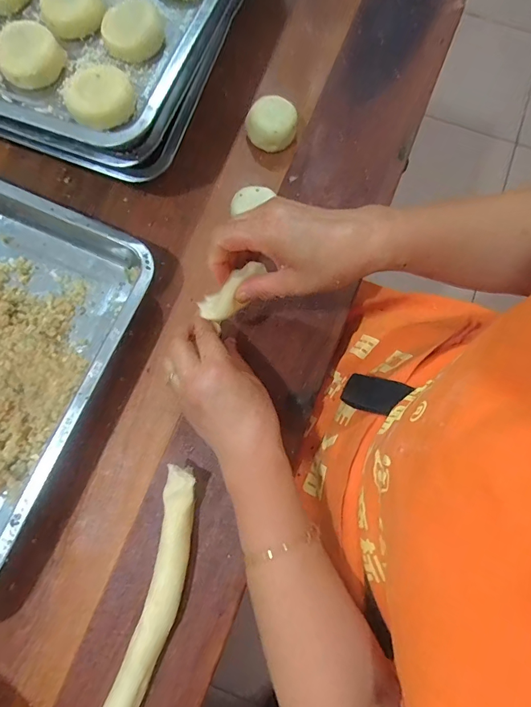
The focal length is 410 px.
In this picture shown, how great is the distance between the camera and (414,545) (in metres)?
0.200

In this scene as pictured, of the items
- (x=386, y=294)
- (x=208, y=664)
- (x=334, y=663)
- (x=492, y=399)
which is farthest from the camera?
(x=386, y=294)

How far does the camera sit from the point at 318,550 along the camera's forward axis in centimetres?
32.0

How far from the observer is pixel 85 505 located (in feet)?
1.307

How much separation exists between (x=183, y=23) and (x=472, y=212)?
0.355 meters

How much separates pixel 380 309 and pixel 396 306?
0.019 meters

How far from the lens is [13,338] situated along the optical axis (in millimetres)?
396

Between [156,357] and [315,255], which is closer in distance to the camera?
[315,255]

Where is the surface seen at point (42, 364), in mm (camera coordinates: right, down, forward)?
(-217, 10, 398)

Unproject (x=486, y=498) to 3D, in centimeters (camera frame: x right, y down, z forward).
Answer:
(9.3, 6.1, 17.2)

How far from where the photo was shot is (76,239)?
1.381 feet

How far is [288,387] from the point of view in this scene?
1.345ft

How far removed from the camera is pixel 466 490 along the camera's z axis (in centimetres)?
18.2

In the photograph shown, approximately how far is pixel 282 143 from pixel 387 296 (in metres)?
0.207

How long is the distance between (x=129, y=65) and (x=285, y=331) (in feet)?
1.026

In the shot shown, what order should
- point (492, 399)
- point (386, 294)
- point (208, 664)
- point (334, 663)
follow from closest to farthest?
point (492, 399) → point (334, 663) → point (208, 664) → point (386, 294)

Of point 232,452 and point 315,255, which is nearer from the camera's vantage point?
point 315,255

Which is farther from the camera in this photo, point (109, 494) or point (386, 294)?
point (386, 294)

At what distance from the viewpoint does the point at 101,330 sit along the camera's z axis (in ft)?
1.362

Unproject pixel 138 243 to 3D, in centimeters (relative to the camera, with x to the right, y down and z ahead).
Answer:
(-12.3, -10.7, 39.5)

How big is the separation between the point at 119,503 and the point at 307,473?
0.612 feet

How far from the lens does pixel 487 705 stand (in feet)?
0.485

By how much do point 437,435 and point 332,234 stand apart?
6.35 inches
